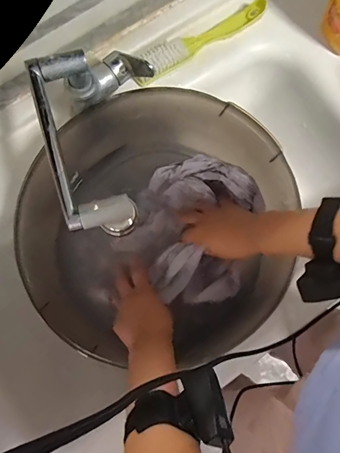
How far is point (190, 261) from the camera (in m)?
0.509
